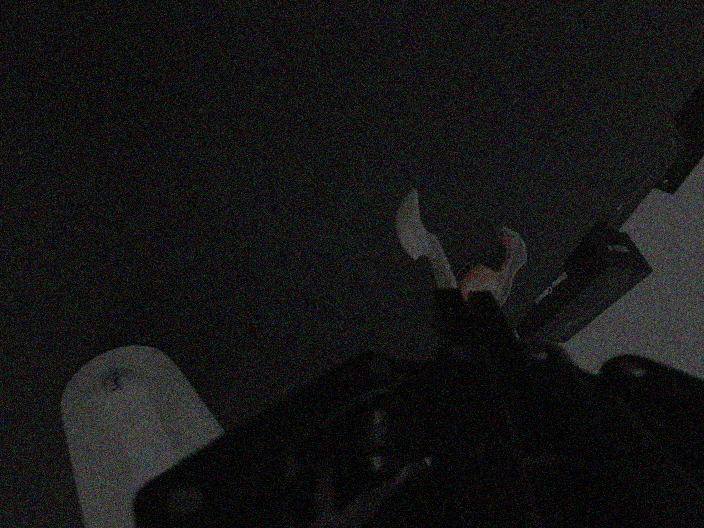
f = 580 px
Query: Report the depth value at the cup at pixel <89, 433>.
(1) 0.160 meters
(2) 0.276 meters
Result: (2)
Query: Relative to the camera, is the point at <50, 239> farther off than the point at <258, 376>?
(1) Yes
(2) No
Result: (2)
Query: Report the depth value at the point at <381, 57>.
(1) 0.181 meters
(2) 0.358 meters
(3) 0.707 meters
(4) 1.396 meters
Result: (2)
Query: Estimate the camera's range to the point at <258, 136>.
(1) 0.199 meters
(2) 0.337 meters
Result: (2)
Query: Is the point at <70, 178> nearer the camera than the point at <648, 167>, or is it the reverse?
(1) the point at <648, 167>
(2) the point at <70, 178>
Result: (2)
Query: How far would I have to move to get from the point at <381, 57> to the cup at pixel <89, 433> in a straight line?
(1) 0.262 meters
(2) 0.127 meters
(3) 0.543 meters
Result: (1)
